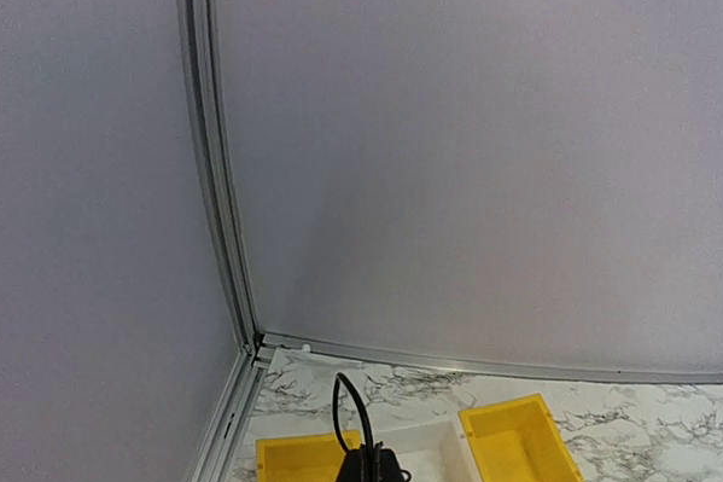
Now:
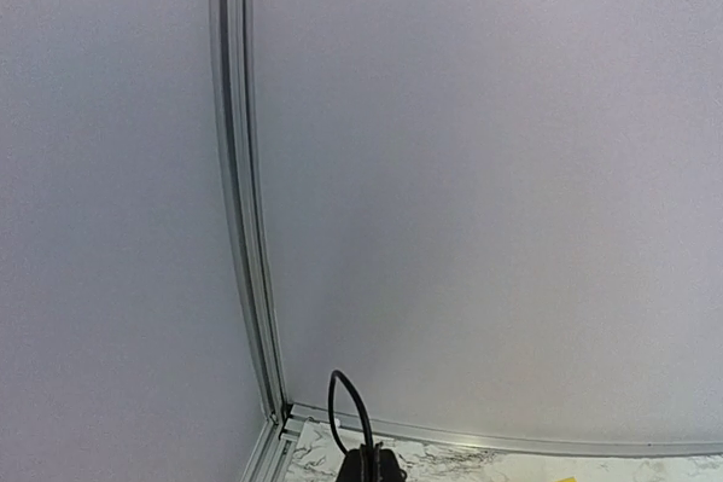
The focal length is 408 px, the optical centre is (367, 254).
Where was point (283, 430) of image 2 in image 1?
[255, 358]
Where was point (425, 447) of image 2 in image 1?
[393, 369]
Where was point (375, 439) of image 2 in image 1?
[345, 362]
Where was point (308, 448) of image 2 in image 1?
[279, 373]
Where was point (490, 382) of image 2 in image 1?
[453, 299]
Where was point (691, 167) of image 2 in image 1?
[635, 80]
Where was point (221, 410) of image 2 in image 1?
[192, 332]
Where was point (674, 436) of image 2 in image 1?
[643, 363]
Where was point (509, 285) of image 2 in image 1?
[463, 196]
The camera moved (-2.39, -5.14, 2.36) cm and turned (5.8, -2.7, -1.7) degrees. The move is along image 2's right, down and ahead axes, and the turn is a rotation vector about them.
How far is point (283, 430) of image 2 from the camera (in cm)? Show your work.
Match in image 1: (255, 358)
Lens distortion: too large to triangulate
Depth by eye ≈ 59.7 cm
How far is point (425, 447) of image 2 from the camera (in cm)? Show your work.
Match in image 1: (393, 369)
Lens distortion: too large to triangulate
Depth by eye ≈ 55.9 cm
